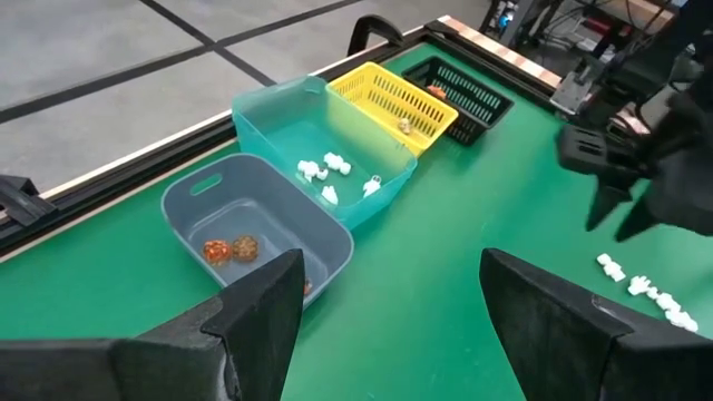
Of pixel 80,348 and pixel 400,25, which one is farther from the camera?
A) pixel 400,25
B) pixel 80,348
A)
whats closer to the camera pixel 17,244 or pixel 586,105
A) pixel 586,105
B) pixel 17,244
B)
Is pixel 282,115 or pixel 120,60 the nearer one?
A) pixel 282,115
B) pixel 120,60
A)
Is pixel 135,219 more than 70 cm from where the picture was taken?
A) No
B) Yes
A)
Let me check the distance from pixel 80,348 to pixel 135,219.
A) 22.5 cm
B) 59.1 cm
C) 36.4 cm
D) 95.8 cm
C)
